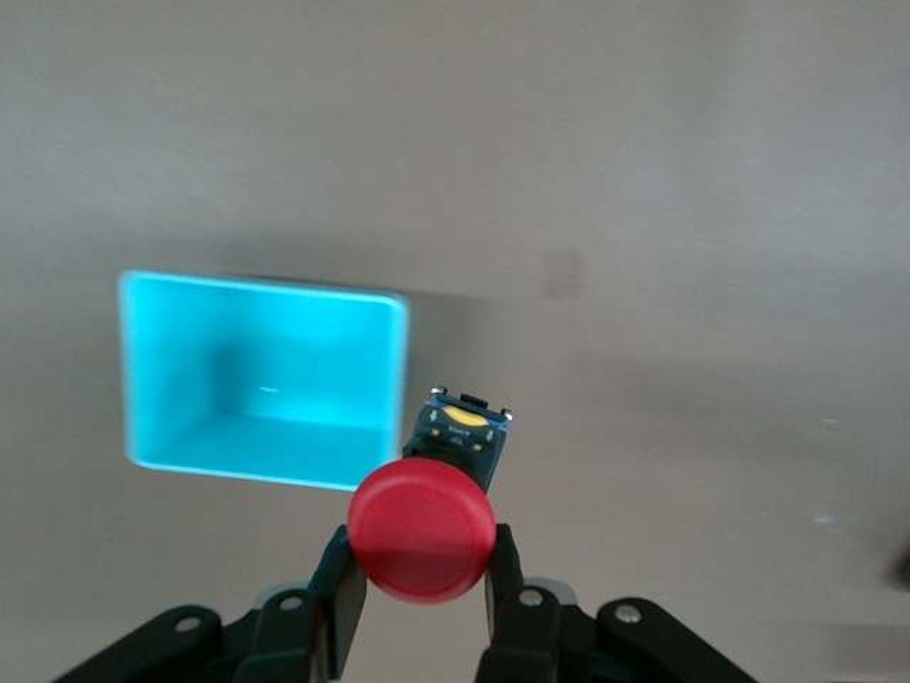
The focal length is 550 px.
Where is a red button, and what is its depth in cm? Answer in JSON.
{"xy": [421, 522], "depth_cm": 14.0}
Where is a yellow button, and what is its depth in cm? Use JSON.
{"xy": [465, 419], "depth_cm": 17.5}
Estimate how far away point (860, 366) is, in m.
0.346
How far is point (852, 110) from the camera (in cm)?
31.3
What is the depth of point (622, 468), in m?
0.368
